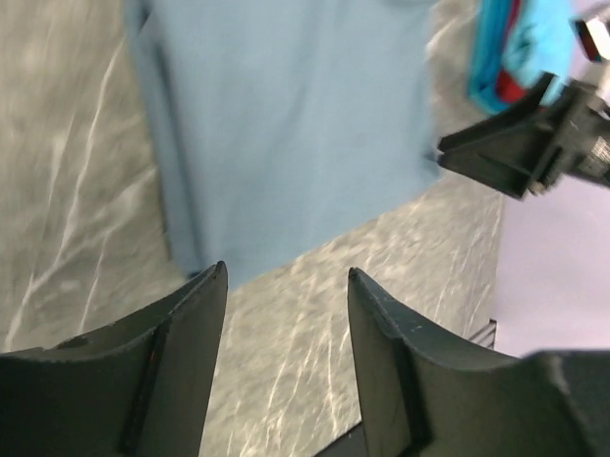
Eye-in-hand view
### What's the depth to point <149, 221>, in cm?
22.5

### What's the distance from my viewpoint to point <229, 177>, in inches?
9.8

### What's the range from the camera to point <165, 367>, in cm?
8.6

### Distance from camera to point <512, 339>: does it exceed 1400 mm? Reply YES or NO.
NO

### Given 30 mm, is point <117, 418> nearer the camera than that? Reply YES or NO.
NO

